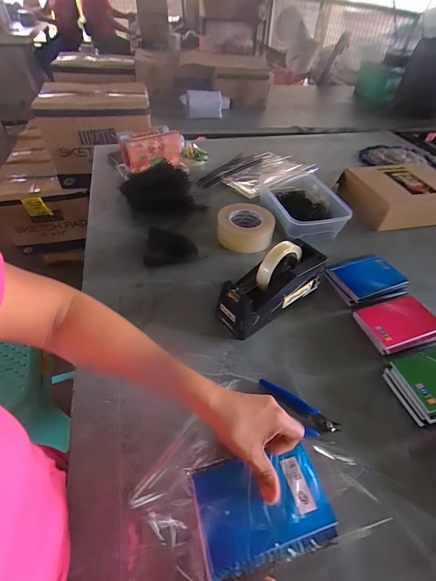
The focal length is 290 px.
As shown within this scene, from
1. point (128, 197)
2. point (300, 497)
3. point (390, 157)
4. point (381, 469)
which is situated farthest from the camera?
point (390, 157)

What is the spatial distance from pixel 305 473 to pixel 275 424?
73 millimetres

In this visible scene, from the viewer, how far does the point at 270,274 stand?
0.481m

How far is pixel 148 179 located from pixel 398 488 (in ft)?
2.647

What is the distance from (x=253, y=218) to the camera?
707mm

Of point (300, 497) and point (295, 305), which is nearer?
point (300, 497)

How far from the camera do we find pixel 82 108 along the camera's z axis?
129.5 centimetres

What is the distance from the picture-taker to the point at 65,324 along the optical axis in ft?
0.984

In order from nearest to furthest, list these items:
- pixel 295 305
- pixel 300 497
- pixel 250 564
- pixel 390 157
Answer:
pixel 250 564 → pixel 300 497 → pixel 295 305 → pixel 390 157

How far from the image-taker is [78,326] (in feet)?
0.992

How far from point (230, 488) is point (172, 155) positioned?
2.842ft

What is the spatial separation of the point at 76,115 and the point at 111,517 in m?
1.529

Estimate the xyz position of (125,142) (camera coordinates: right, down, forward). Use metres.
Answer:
(-0.259, -0.414, 0.806)

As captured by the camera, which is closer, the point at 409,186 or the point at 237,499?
the point at 237,499

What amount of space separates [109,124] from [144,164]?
25.96 inches

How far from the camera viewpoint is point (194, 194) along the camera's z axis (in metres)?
0.843

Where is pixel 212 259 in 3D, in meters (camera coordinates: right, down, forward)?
(-0.011, -0.071, 0.649)

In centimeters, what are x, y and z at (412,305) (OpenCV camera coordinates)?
(36.3, 2.8, 53.7)

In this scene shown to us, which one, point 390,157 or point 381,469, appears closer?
point 381,469

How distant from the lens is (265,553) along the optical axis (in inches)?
10.83

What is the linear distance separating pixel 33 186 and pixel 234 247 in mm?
1536

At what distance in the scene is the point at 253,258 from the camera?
0.654m

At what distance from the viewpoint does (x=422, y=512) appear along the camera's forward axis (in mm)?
350
